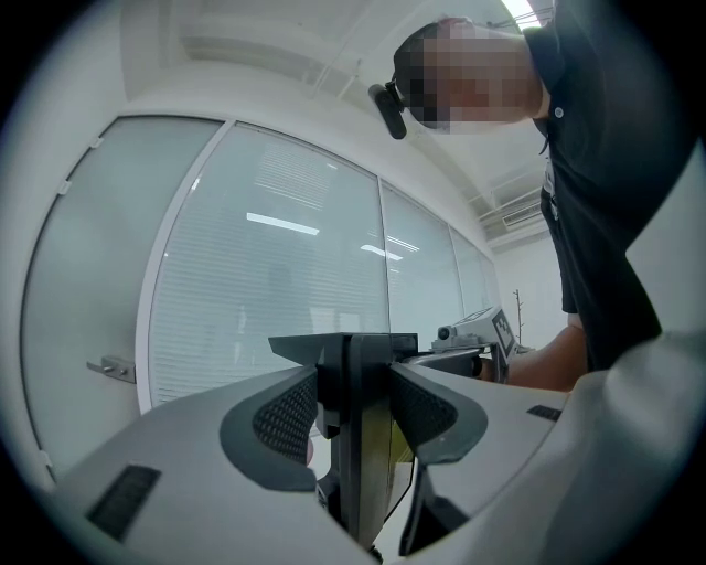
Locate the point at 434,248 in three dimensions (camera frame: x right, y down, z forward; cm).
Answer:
(68.5, -30.3, 131.2)

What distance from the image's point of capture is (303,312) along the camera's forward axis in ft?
2.18

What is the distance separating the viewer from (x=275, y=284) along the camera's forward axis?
0.62 m

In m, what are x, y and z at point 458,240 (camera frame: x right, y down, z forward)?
(1.208, -0.512, 1.693)

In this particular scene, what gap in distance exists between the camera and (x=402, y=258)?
3.429ft

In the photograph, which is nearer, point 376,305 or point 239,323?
point 239,323

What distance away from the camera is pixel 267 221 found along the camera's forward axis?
645 mm

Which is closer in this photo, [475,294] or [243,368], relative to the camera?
[243,368]

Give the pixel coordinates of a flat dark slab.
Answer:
(359, 440)

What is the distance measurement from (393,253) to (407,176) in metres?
0.94

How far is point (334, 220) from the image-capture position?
83.1 cm

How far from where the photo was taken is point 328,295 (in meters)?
0.73

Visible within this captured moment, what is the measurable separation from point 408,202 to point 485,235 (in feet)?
8.11

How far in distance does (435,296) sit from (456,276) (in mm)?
496

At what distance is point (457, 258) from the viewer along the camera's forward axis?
5.094 ft

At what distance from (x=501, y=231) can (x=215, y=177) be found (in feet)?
12.79

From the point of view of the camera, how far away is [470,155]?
61.58 inches

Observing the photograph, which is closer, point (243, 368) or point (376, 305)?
point (243, 368)
